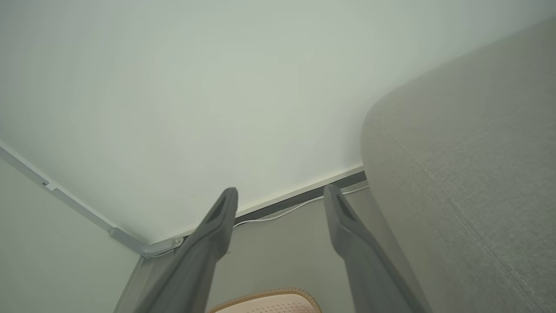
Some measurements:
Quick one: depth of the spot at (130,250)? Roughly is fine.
88 cm, roughly.
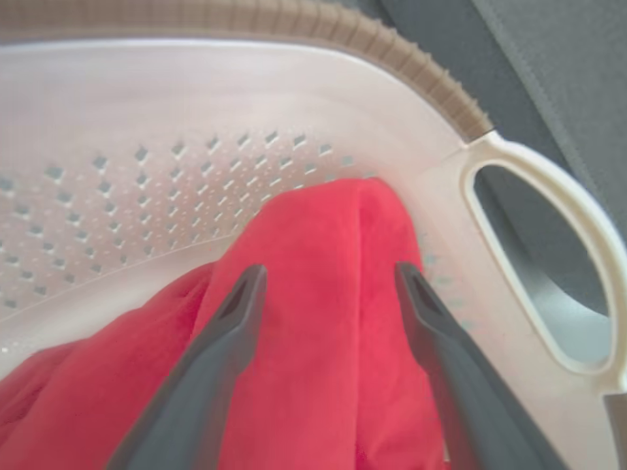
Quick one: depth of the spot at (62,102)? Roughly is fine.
9 cm, roughly.
